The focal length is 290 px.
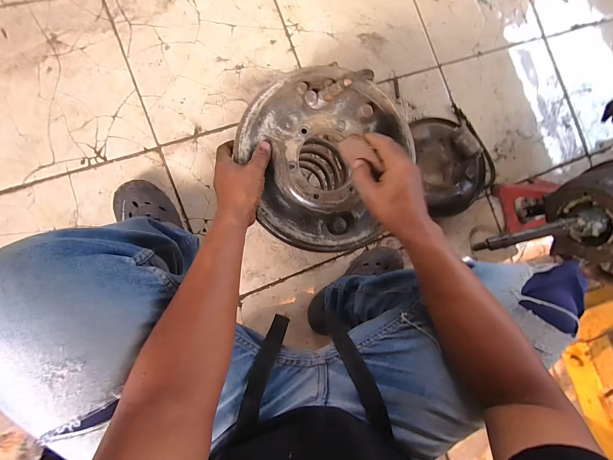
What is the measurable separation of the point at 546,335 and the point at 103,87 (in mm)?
944

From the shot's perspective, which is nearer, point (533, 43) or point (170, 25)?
point (170, 25)

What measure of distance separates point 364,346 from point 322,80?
38.6 cm

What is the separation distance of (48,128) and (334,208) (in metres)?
0.677

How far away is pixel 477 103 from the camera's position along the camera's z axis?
852 mm

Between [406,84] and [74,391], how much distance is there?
92.0 centimetres

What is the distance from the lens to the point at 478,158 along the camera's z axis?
30.28 inches

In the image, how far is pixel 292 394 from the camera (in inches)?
14.23

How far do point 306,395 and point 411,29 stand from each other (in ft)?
3.119

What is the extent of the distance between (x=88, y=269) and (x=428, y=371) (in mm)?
396

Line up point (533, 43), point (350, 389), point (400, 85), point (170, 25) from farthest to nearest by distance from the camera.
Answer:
point (533, 43)
point (400, 85)
point (170, 25)
point (350, 389)

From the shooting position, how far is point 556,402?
0.272 m

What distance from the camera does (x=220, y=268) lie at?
0.317 meters

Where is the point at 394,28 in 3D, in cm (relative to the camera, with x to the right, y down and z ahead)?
(24.9, -56.7, 80.6)

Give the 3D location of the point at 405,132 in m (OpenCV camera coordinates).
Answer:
(0.153, -0.151, 0.440)

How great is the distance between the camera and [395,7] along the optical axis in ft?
2.659

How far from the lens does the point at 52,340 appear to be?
213 millimetres

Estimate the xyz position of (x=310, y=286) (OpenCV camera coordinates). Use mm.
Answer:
(11, 143, 728)

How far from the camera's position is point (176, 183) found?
27.00 inches

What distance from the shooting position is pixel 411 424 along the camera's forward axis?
359mm

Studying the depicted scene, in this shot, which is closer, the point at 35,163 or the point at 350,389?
the point at 350,389

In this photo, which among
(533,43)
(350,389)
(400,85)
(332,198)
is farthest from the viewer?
(533,43)
